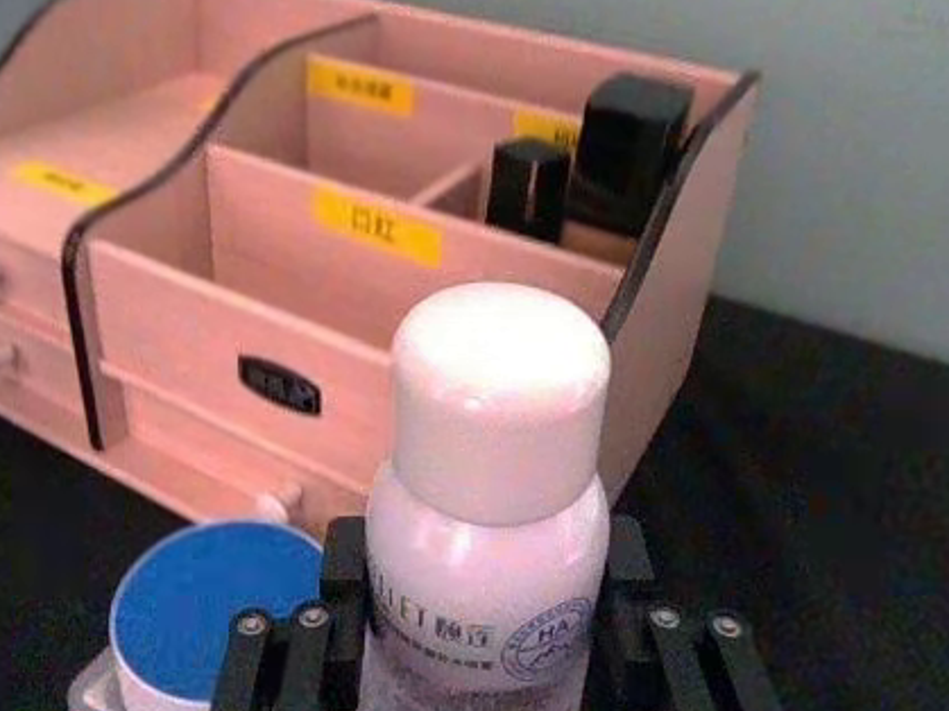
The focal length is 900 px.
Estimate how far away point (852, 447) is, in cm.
35.7
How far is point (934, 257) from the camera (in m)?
0.41
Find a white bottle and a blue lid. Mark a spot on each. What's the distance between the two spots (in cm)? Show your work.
White bottle: at (488, 506), depth: about 13.0 cm
Blue lid: at (207, 574), depth: about 21.8 cm
Offset across the image: about 7.6 cm
Depth offset = 21.8 - 13.0 = 8.8 cm
Total distance = sqrt(offset across the image^2 + depth offset^2) = sqrt(7.6^2 + 8.8^2) = 11.6 cm
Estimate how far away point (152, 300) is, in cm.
27.7
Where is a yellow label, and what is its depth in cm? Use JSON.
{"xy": [343, 213], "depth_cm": 29.8}
